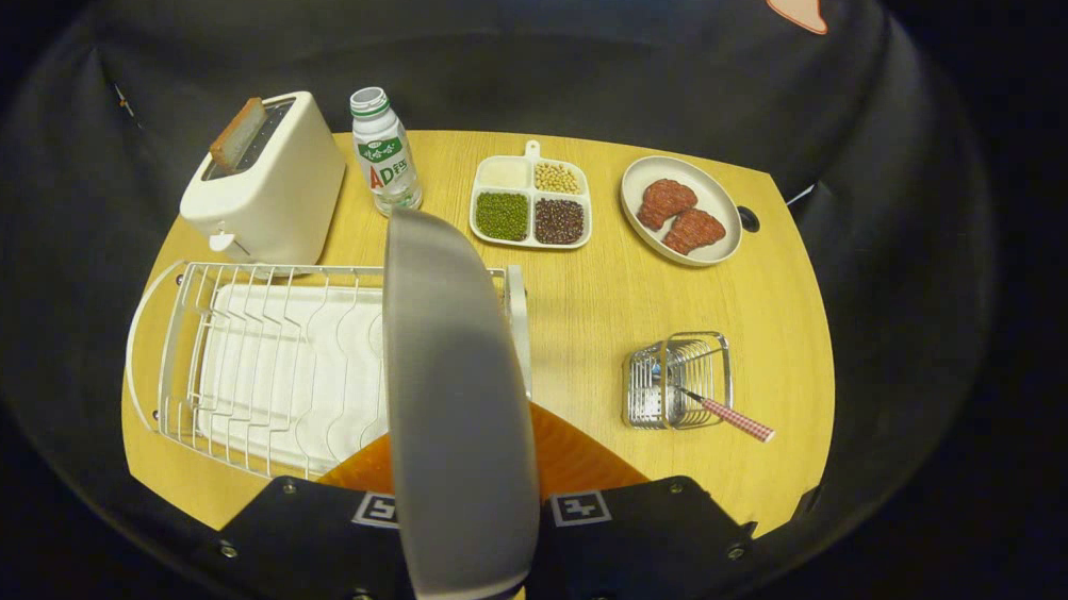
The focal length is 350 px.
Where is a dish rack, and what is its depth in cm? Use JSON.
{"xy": [269, 387], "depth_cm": 31.3}
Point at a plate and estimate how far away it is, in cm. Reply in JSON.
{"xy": [657, 167], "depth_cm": 50.6}
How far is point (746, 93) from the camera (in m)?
0.468
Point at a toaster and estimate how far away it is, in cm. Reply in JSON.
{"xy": [260, 199], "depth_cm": 27.2}
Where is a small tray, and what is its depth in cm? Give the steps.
Location: (529, 159)
Opposite edges: (472, 189), (590, 199)
Span in the image = √((590 - 472)² + (199 - 189)²) = 118 px
Physical span ≈ 16.5 cm
Depth = focal length · physical span / span in the image = 350 · 16.5 / 118 = 48.9 cm
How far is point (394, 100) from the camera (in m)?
0.538
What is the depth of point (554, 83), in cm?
52.1
